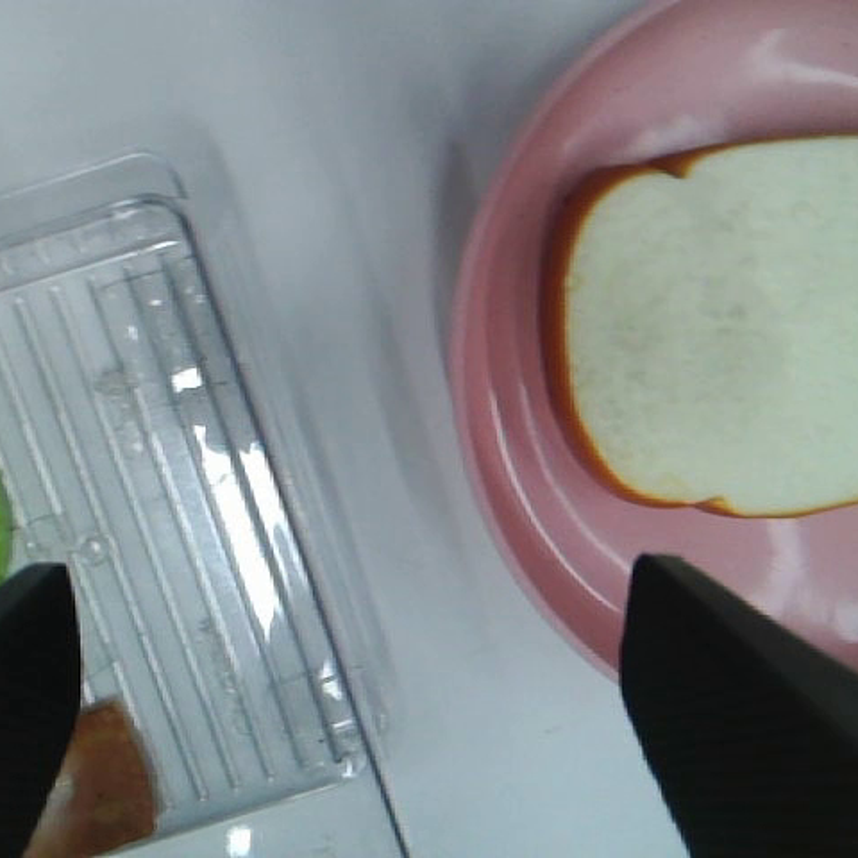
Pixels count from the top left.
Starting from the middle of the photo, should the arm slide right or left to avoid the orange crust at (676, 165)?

left

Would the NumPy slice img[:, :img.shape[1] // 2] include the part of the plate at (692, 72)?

no

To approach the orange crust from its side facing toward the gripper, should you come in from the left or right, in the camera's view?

left

